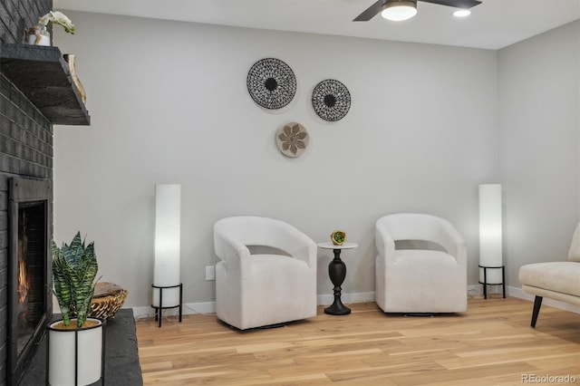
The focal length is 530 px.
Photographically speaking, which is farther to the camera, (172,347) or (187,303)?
(187,303)

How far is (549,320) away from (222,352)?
2.62 meters

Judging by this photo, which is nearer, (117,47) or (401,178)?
(117,47)

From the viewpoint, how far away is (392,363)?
318 centimetres

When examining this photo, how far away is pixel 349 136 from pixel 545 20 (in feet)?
6.32

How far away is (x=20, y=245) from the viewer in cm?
227

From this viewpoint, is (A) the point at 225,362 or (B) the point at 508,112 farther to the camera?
(B) the point at 508,112

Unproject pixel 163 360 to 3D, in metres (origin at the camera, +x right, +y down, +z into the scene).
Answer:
(-0.78, 1.03, 3.27)

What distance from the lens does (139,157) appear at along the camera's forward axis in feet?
14.4

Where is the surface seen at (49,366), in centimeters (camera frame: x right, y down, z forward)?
(-85, 61, 188)

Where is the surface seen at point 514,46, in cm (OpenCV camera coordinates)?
(221, -144, 522)

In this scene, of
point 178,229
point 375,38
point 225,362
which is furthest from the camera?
point 375,38

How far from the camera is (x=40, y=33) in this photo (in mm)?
2014

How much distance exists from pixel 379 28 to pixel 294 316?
2.61 m

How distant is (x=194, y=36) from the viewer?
452 centimetres

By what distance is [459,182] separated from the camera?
209 inches

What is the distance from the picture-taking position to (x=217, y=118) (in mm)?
4574

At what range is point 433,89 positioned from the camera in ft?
17.2

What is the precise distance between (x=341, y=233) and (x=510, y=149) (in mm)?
2064

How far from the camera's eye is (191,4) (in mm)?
4066

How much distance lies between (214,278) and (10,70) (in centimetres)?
305

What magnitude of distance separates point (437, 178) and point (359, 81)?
124 cm

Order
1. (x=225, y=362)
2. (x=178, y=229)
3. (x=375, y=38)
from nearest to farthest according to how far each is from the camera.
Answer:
(x=225, y=362) → (x=178, y=229) → (x=375, y=38)
